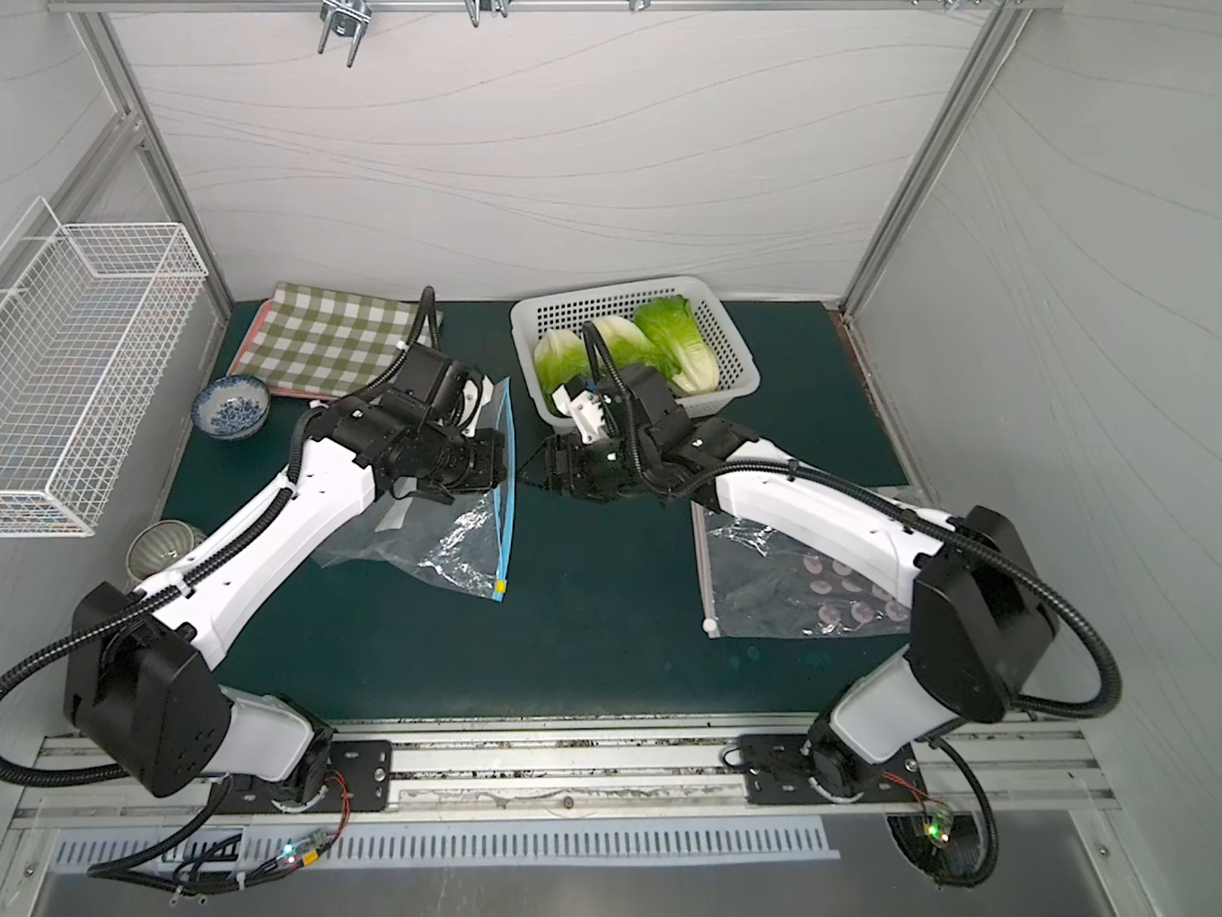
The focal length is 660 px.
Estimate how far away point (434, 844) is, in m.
0.71
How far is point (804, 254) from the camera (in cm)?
118.1
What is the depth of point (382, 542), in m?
0.82
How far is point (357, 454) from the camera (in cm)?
53.8
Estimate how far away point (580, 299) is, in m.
1.12
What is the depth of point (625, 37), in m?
0.89
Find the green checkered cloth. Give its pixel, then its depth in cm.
(314, 341), 117.6 cm
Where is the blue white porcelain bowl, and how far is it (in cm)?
(232, 407), 107.1 cm
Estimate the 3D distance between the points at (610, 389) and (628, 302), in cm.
51.7
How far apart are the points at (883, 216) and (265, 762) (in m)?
1.18
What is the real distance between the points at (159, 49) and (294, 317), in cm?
47.3
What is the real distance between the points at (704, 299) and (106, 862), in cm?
103.6
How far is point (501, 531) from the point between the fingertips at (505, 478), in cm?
6.3
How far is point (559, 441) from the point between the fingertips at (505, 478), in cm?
10.0
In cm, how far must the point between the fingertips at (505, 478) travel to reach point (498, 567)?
10.3
